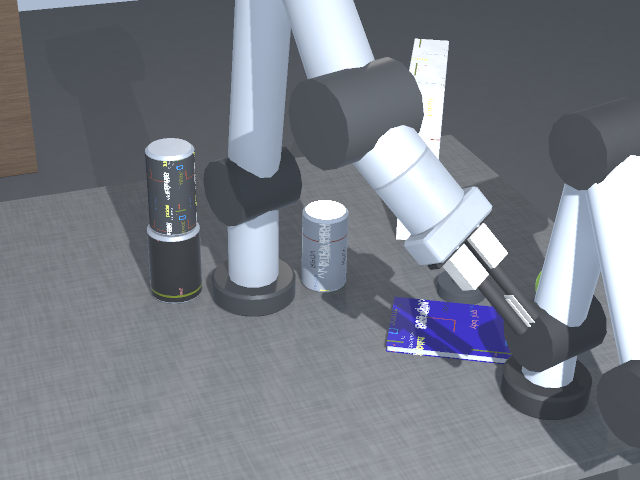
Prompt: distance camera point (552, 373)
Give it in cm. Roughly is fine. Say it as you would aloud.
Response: One hundred thirty-two centimetres.

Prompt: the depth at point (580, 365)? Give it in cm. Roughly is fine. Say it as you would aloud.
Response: One hundred thirty-seven centimetres.

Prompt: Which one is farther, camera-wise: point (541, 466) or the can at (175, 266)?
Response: The can at (175, 266).

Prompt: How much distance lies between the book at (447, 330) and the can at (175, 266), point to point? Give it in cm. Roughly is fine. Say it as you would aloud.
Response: Thirty-nine centimetres.

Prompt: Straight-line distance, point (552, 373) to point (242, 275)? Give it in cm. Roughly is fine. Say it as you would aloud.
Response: Forty-five centimetres.

